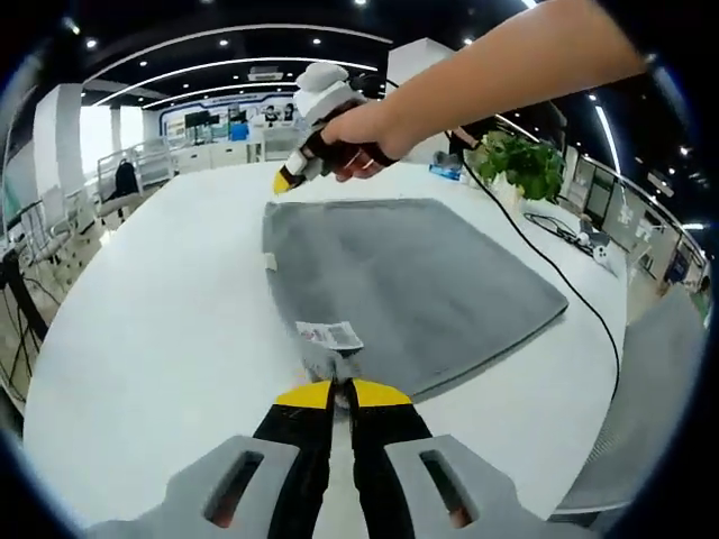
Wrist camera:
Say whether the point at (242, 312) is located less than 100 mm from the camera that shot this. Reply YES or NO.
NO

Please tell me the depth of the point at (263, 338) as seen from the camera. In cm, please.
around 18.3 cm

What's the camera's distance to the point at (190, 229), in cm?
around 33.6 cm

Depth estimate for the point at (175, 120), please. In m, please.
around 3.787 m

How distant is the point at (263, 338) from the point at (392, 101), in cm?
around 23.5 cm

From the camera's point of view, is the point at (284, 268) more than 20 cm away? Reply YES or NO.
YES

